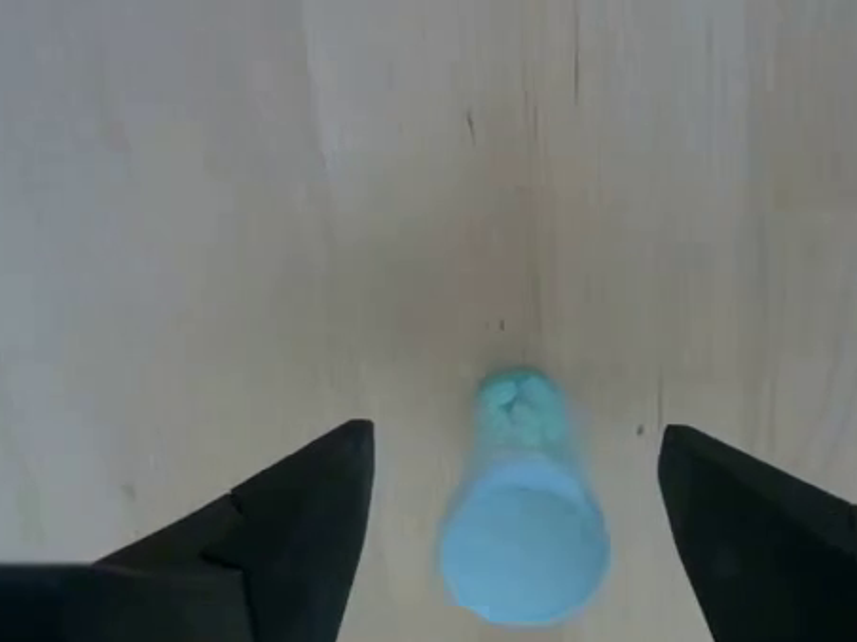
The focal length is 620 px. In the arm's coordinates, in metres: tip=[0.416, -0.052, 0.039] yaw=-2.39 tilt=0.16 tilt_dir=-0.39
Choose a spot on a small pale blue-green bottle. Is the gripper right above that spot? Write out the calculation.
Small pale blue-green bottle: pixel (520, 502)
Spot straight below the gripper: (521, 453)
Error right in the picture ≈ -0.001 m
Error up in the picture ≈ 0.001 m
Picture right, in the arm's axes = (cos(yaw), sin(yaw)) = (cos(-2.39), sin(-2.39)) = (-0.731, -0.683)
Picture up, in the arm's axes = (-sin(yaw), cos(yaw)) = (0.683, -0.731)
Move = error right × picture right + error up × picture up = -0.001 × (-0.731, -0.683) + 0.001 × (0.683, -0.731) = (0.001, 0.000) m
Target = tip + move = (0.416, -0.052) + (0.001, 0.000) = (0.417, -0.052) m
Length of the move = √(0.001² + 0.000²) = 0.001 m
Lined up (within 0.02 m)? 0.001 < 0.02, so yes
